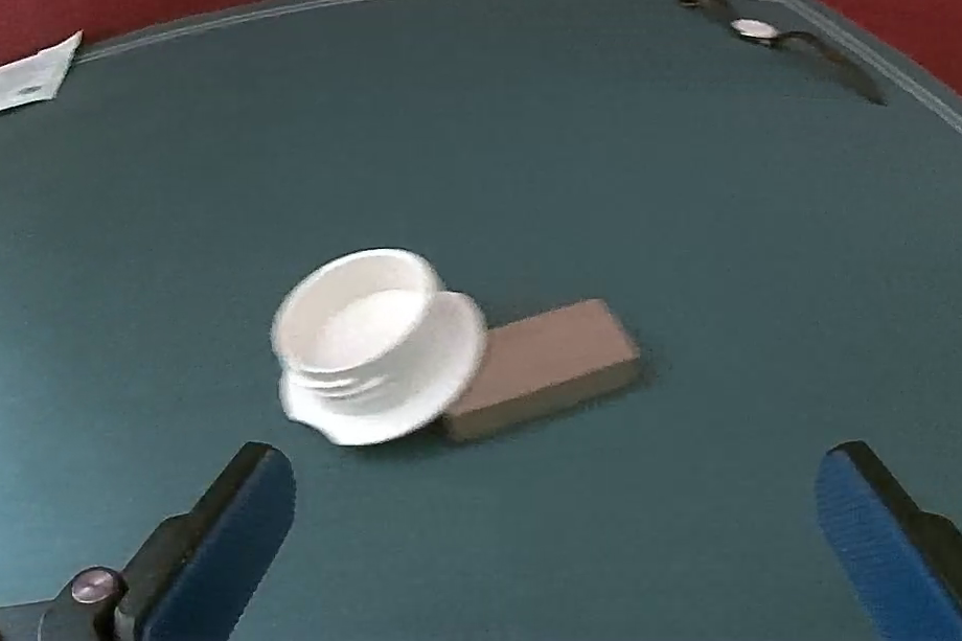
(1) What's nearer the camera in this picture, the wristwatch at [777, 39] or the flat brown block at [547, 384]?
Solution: Going with the flat brown block.
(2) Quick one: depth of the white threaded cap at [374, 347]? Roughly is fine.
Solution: Depth: 174 mm.
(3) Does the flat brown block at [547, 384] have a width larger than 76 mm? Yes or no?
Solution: No
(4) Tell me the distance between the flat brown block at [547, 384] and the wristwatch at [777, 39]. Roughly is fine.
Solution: 326 mm or so.
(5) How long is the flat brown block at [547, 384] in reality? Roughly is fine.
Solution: About 53 mm.
